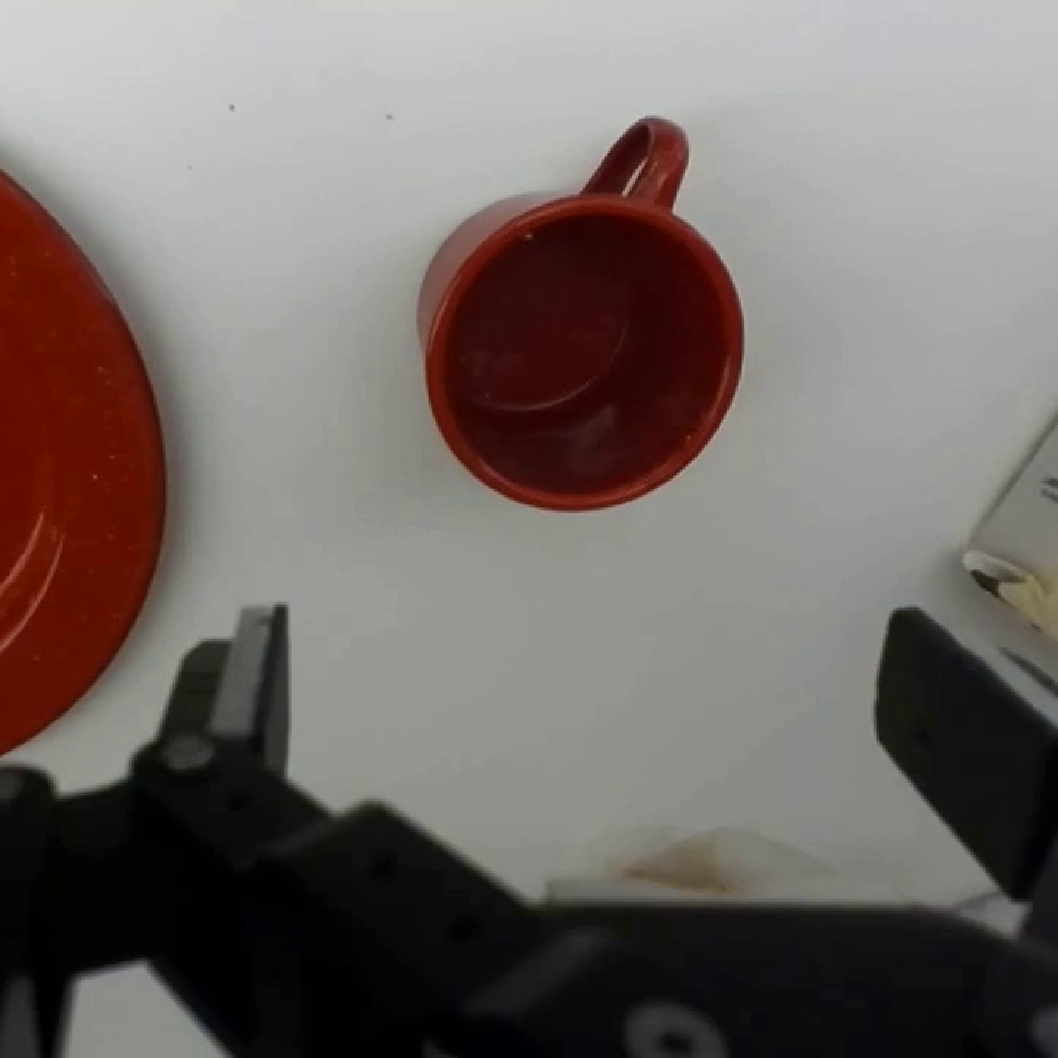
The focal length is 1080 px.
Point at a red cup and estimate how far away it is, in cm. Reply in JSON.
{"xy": [581, 303], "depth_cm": 37.5}
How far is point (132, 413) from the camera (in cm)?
36.7
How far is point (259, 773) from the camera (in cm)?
11.3
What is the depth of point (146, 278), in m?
0.373
